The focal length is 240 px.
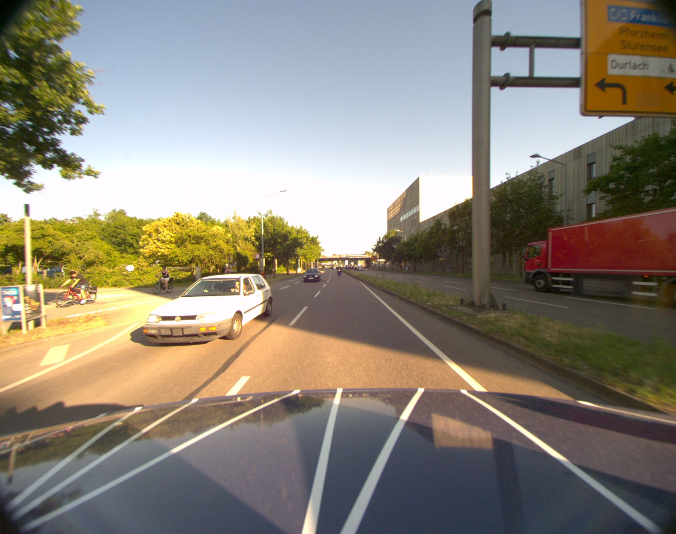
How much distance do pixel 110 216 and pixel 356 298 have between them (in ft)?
317

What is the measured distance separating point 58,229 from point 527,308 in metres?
42.7

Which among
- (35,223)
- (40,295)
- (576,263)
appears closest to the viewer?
(40,295)

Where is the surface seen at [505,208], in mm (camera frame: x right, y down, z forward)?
(16150, -5665, 23079)

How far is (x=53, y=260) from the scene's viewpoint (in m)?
28.6

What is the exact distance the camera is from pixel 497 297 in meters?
11.9

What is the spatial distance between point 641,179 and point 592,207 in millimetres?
13473

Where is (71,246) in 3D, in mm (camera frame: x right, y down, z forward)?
(-26632, -2056, 24249)

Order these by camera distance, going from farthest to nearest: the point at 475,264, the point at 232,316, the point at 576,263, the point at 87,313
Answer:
the point at 576,263
the point at 87,313
the point at 475,264
the point at 232,316

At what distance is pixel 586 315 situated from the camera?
24.3 feet

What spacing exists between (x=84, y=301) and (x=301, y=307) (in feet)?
34.7

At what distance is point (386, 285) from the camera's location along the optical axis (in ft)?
52.3

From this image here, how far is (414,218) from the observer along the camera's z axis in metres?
73.3

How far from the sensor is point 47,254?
24.6 metres

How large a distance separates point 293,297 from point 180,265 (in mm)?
25900

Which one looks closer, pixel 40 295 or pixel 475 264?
pixel 475 264

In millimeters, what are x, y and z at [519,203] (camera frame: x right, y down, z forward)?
(17776, -6216, 23509)

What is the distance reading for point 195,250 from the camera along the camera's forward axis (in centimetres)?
2845

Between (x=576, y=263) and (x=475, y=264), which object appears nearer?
(x=475, y=264)

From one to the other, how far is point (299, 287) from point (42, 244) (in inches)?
991

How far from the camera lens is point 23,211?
243 inches

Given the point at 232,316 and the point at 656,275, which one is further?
the point at 656,275

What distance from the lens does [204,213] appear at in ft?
241
